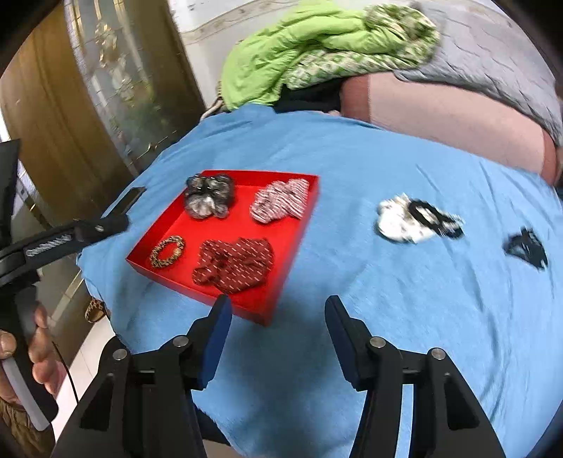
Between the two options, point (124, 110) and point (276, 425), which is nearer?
point (276, 425)

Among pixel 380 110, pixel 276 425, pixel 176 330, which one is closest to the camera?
pixel 276 425

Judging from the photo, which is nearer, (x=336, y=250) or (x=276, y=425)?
(x=276, y=425)

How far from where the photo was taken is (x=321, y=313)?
214 mm

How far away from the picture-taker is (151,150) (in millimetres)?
893

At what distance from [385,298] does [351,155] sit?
1.059 ft

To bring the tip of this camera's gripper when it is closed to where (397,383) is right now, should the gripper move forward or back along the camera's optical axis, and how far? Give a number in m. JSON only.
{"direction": "back", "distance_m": 0.078}

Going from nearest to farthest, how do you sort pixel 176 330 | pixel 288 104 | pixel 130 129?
1. pixel 176 330
2. pixel 288 104
3. pixel 130 129

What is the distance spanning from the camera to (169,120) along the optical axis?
3.013 ft

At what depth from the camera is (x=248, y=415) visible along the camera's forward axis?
15.7 centimetres

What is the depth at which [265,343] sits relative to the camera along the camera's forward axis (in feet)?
0.667

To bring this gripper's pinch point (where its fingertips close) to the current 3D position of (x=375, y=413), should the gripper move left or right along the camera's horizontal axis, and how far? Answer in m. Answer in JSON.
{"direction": "right", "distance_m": 0.026}

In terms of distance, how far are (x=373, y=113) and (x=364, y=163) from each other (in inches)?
10.66

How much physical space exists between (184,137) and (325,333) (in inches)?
31.49

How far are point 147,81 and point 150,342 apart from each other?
1155 millimetres

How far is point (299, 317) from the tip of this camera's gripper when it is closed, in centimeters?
9.8

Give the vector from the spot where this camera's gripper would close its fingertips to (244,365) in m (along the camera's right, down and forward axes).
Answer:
(-0.035, 0.088, 0.062)

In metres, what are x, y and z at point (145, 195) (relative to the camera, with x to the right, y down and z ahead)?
(-0.339, -0.121, 0.470)

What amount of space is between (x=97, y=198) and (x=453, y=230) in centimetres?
118.7

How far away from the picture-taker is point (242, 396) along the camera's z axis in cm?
17.1

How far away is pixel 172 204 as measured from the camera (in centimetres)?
34.2

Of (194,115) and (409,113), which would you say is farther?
(194,115)

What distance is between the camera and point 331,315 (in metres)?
0.102

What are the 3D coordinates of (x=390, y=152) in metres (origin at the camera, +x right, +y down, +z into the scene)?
(0.251, -0.201, 0.403)

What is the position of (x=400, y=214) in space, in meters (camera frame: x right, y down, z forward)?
(0.160, -0.037, 0.246)

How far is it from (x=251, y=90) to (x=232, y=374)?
0.806 meters

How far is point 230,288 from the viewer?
0.733 feet
